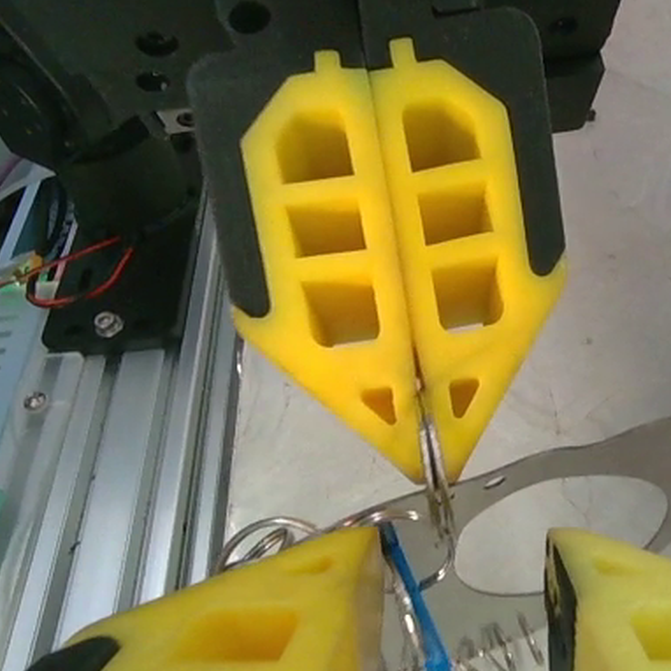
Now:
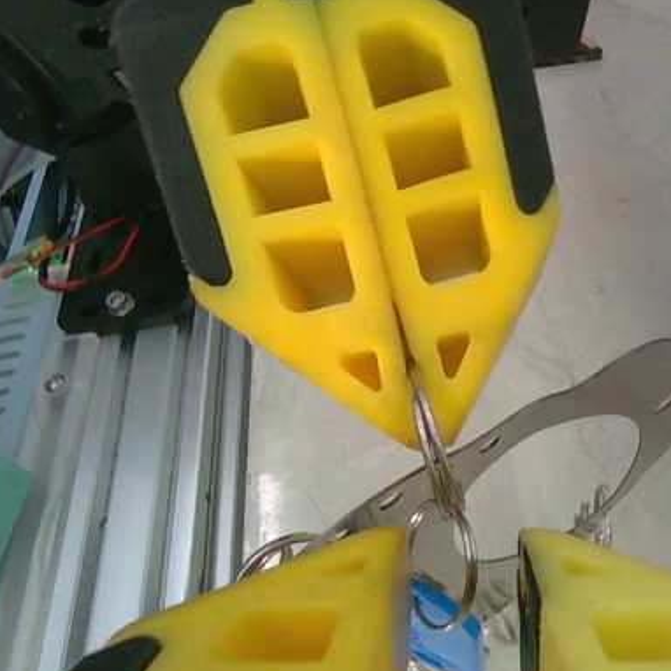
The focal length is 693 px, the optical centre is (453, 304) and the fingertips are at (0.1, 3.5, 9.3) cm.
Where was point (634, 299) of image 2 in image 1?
[620, 353]
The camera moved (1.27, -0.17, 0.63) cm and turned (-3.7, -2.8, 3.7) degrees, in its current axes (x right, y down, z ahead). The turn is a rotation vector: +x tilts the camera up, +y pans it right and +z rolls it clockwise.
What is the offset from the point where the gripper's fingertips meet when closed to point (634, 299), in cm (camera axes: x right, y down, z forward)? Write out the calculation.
Match in image 1: (620, 353)
Lens distortion: small
With the camera's turn undone = (620, 353) rotated by (3.7, 2.8, -3.7) degrees = (657, 296)
Shift in x = 657 − 634 = 23 px
Pixels from centre = 657 − 453 = 204 px
Depth = (focal length × move right − pixels from centre × move ahead) / shift = (693 × 1.27 − 204 × 0.63) / 23 = (880.11 − 128.52) / 23 = 751.59 / 23 = 32.7 cm
Right of the camera = (x − centre x) × depth / focal length = (634 − 453) × 32.7 / 693 = 8.5 cm
Down from the camera = (y − centre y) × depth / focal length = (299 − 304) × 32.7 / 693 = -0.2 cm
From the fingertips = (right, down, depth) − fingertips = (8.5, -0.2, 32.7) − (0.1, 3.5, 9.3) = (8.4, -3.7, 23.4) cm
Would the fingertips close on that exact spot? no
